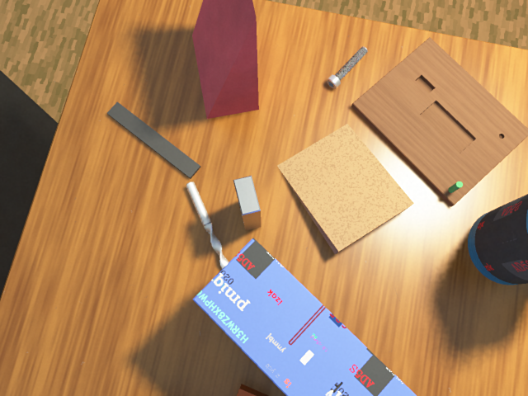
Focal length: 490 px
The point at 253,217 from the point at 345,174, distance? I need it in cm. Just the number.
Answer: 10
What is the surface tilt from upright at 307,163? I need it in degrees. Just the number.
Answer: 77
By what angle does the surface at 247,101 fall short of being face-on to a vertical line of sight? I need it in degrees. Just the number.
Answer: 90
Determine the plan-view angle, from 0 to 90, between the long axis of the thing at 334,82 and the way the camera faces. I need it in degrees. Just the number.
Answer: 43
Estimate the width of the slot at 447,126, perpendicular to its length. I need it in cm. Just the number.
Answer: 2
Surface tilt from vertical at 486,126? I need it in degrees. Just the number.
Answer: 90
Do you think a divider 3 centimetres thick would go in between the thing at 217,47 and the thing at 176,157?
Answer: Yes.
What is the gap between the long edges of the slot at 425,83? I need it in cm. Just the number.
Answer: 1
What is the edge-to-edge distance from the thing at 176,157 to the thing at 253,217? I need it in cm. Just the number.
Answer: 5
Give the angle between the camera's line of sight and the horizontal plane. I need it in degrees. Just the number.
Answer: 77
